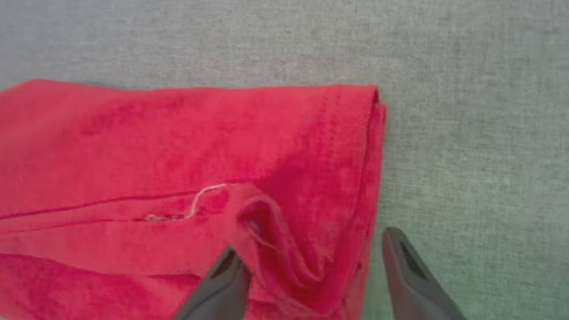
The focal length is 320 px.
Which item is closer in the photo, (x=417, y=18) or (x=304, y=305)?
(x=304, y=305)

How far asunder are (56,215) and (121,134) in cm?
4.1

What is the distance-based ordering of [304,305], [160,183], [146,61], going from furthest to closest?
[146,61]
[160,183]
[304,305]

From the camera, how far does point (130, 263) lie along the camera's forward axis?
0.119m

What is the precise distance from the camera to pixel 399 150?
0.120 m

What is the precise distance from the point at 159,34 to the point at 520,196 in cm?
17.6

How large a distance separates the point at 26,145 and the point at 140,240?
0.068 metres

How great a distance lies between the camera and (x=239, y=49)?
0.151 meters

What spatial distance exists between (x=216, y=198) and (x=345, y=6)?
99 mm

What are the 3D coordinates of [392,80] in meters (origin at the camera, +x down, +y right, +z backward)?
(-0.032, 0.044, -0.127)

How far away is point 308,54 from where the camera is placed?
0.141 meters

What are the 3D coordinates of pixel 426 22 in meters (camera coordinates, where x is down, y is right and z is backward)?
(-0.057, 0.059, -0.129)

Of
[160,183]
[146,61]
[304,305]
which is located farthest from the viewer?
[146,61]

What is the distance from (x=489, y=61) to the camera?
0.118 meters

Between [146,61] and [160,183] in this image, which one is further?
[146,61]

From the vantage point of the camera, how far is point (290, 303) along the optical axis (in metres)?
0.103

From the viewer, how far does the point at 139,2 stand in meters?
0.176

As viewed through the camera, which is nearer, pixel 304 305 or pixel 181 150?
pixel 304 305

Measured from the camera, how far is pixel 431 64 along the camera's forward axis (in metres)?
0.124

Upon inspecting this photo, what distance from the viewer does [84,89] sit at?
0.473 ft

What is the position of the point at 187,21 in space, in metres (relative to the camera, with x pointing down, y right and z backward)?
(-0.067, -0.047, -0.163)

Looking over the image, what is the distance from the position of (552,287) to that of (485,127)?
0.200 feet
